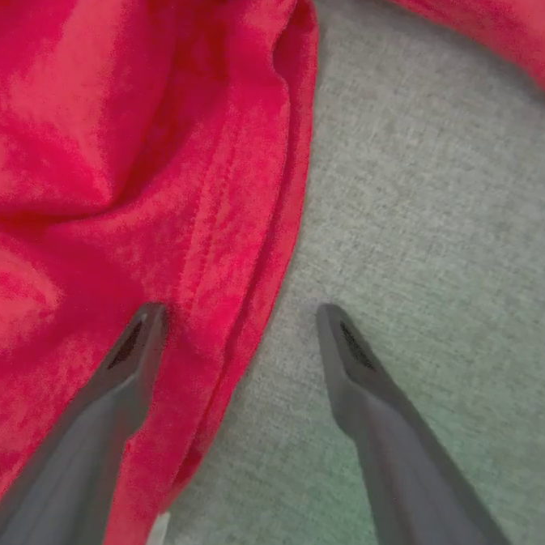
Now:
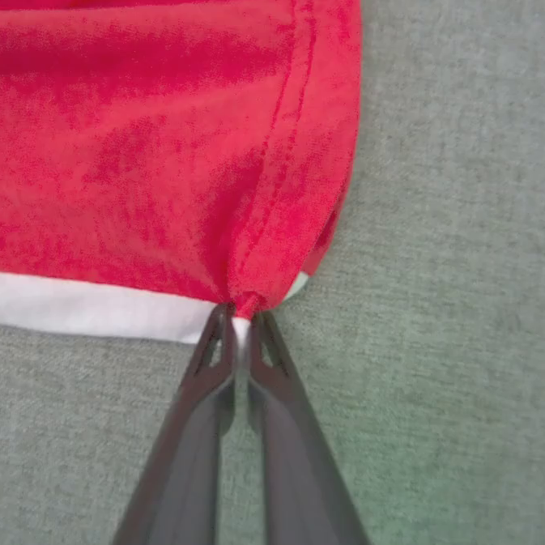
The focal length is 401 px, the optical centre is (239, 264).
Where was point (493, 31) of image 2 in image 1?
out of view
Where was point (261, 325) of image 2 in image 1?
on the gripper
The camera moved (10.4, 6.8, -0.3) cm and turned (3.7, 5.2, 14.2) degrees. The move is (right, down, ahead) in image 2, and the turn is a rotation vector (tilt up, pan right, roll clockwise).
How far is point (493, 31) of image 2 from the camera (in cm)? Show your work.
In image 1: out of view, so can't triangulate
Depth: about 11.1 cm
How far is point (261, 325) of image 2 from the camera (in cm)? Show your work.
In image 1: it moves with the camera, so can't triangulate
Depth: about 9.0 cm
